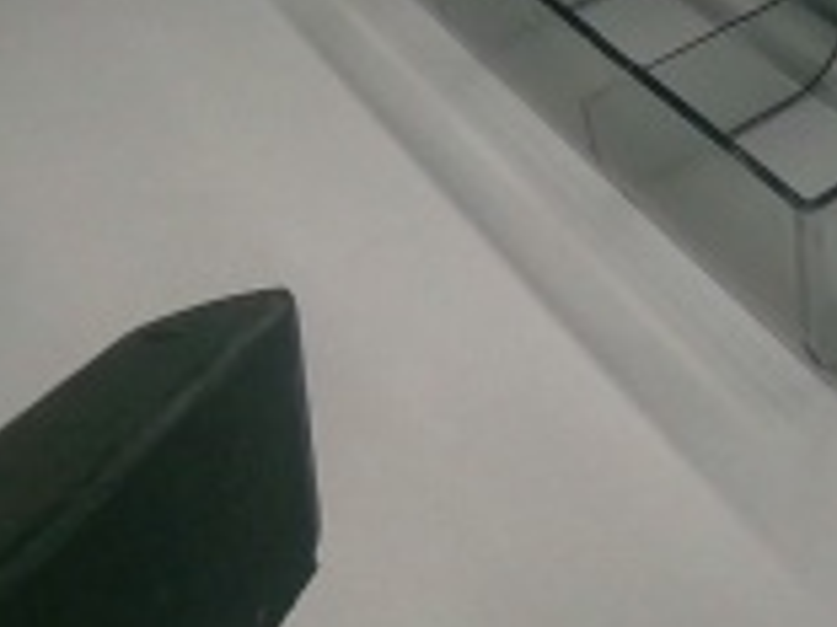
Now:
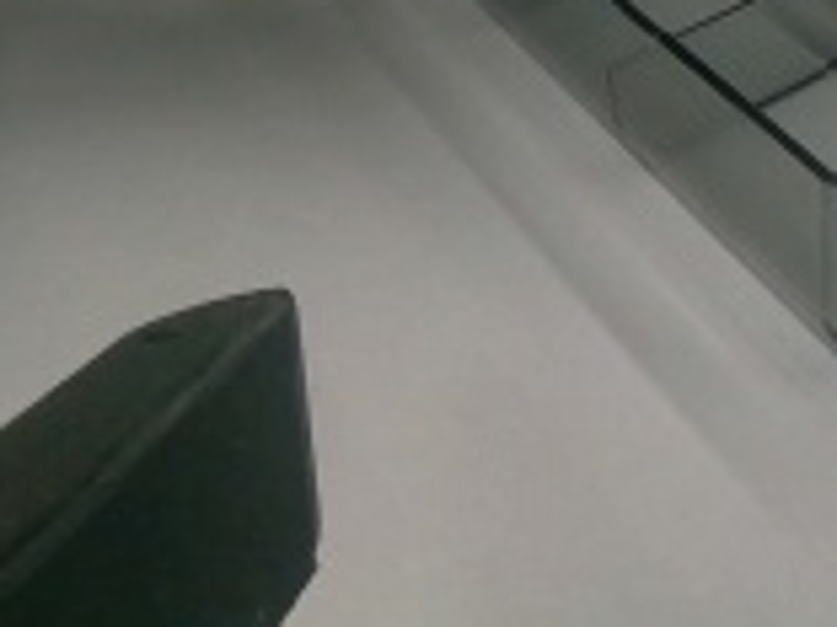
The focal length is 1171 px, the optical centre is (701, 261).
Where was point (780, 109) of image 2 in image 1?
[753, 137]
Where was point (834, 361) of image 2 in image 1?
[816, 383]
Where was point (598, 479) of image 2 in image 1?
[585, 510]
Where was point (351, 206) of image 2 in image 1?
[332, 245]
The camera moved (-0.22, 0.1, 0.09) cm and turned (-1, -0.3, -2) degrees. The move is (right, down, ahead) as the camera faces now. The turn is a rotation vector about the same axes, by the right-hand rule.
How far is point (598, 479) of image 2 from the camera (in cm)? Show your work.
Match in image 1: (585, 510)
Lens distortion: small
With the camera's turn undone = (585, 510) rotated by (1, 0.3, 2) degrees = (583, 485)
Parallax in x = 583 - 598 = -15 px
Pixels from centre = 583 - 701 = -118 px
Depth = (focal length * move right - pixels from centre * move ahead) / parallax = (1171 * (-0.22) - (-118) * 0.09) / (-15) = (-257.62 - (-10.62)) / (-15) = -247 / (-15) = 16.5 cm
